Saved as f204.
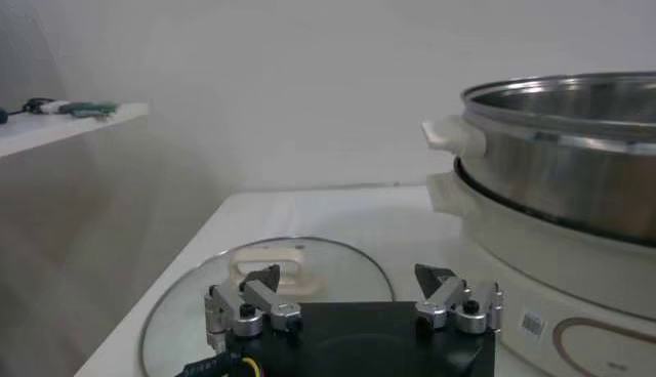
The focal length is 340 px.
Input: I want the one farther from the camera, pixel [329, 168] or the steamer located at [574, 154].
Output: Pixel [329, 168].
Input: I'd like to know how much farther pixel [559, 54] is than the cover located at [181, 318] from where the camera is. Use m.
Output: 0.200m.
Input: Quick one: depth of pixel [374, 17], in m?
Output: 0.578m.
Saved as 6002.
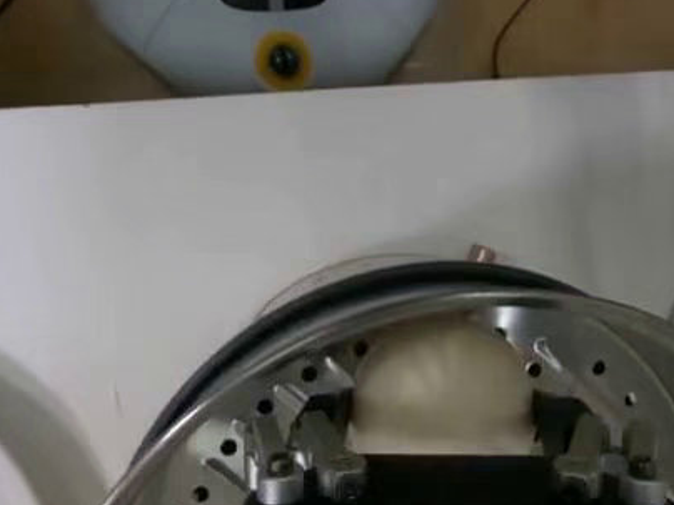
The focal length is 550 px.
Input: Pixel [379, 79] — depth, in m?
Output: 0.896m.
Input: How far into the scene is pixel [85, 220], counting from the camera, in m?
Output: 0.370m.
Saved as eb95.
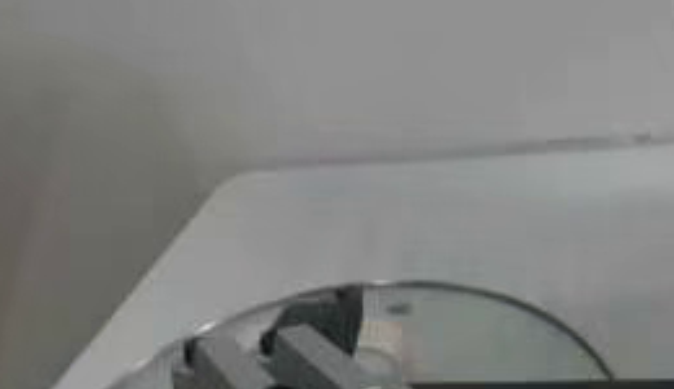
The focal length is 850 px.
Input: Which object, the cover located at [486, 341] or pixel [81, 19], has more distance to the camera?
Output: Pixel [81, 19].
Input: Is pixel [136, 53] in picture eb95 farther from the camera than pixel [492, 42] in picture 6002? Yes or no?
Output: No.
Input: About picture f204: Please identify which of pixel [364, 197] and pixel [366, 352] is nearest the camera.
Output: Pixel [366, 352].
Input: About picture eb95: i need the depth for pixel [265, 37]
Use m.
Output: 0.706m.
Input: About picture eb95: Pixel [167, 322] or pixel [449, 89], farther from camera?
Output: Pixel [449, 89].
